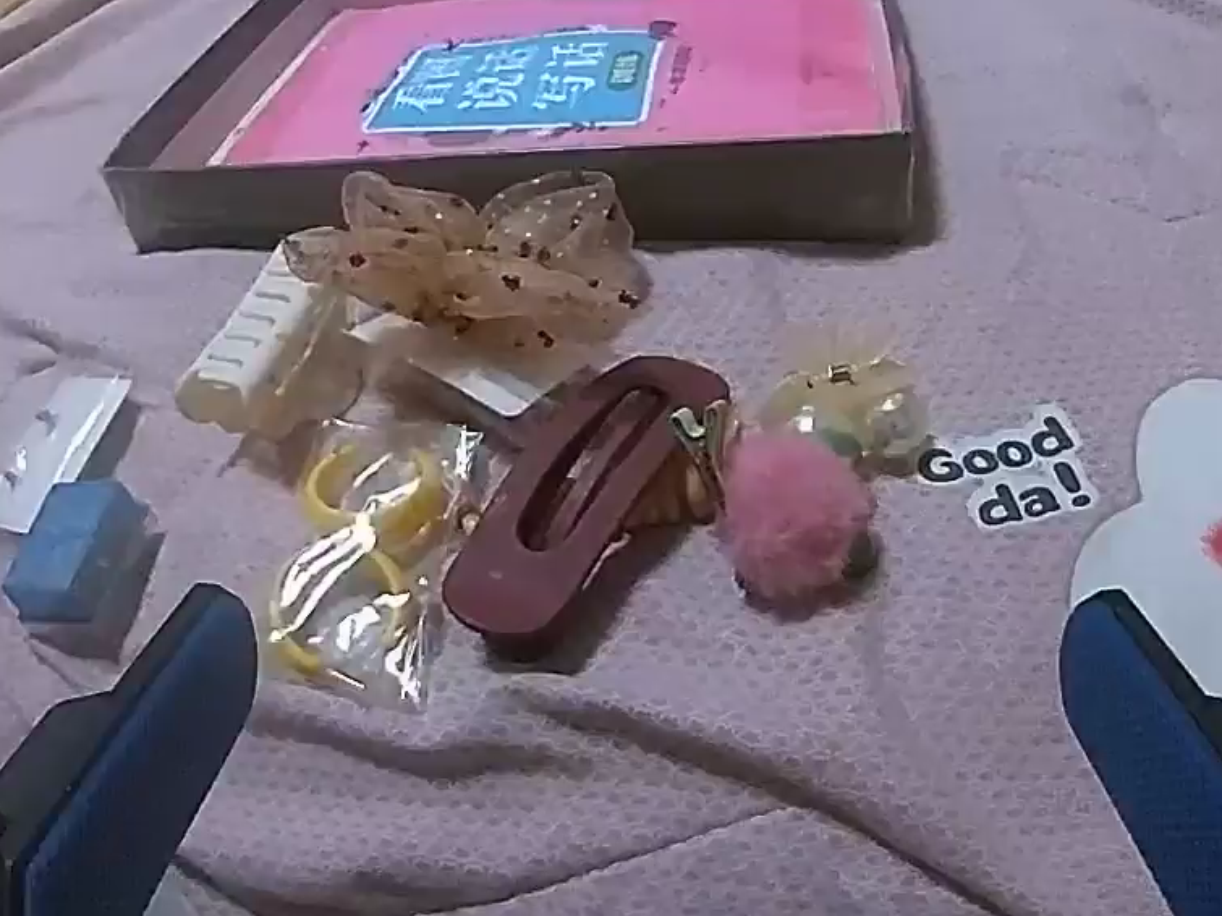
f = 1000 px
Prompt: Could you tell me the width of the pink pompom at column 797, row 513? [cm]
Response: The real width of the pink pompom at column 797, row 513 is roughly 3.5 cm.

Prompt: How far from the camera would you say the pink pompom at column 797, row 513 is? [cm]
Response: Looking through the camera, the pink pompom at column 797, row 513 is about 22.5 cm away.

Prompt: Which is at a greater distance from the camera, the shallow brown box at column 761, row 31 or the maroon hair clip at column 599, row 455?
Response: From the camera's viewpoint, the farther of the shallow brown box at column 761, row 31 and the maroon hair clip at column 599, row 455 is the shallow brown box.

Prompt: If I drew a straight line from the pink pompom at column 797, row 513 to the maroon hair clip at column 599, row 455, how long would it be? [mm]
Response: A straight line from the pink pompom at column 797, row 513 to the maroon hair clip at column 599, row 455 would be 55 mm long.

